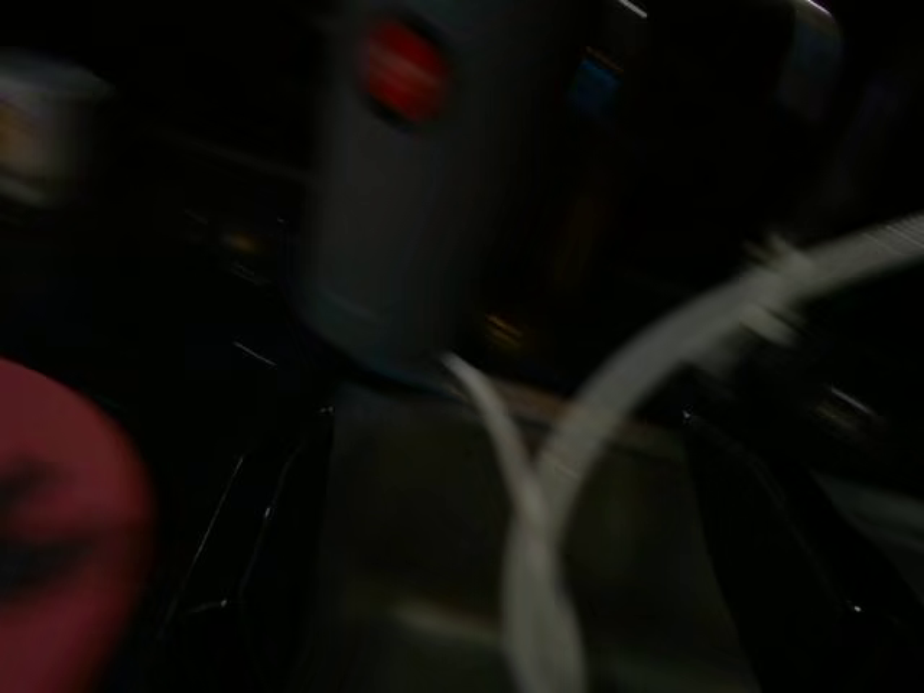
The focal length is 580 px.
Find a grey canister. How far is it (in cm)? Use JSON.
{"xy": [412, 173], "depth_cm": 29.9}
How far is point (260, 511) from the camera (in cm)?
7.4
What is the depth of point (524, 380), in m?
0.397
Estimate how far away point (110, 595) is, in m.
0.170
